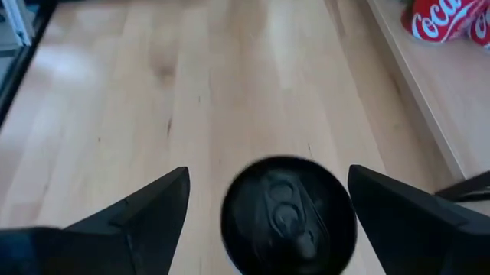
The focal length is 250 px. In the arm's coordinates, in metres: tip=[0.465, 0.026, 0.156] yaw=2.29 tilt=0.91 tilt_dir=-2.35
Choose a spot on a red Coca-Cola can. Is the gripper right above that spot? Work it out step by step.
Red Coca-Cola can: at (436, 19)
Where the gripper would land: (270, 237)
Offset right in the image ≈ 0.183 m
Offset up in the image ≈ 0.197 m
Image right, in the arm's axes = (cos(yaw), sin(yaw)) = (cos(2.29), sin(2.29)) = (-0.659, 0.752)
Image up, in the arm's axes = (-sin(yaw), cos(yaw)) = (-0.752, -0.659)
Move = offset right × image right + offset up × image up = 0.183 × (-0.659, 0.752) + 0.197 × (-0.752, -0.659) = (-0.269, 0.008) m
Target = tip + move = (0.465, 0.026) + (-0.269, 0.008) = (0.196, 0.034) m
Length of the move = √((-0.269)² + 0.008²) = 0.269 m
Lined up (within 0.02 m)? 0.269 ≥ 0.02, so no
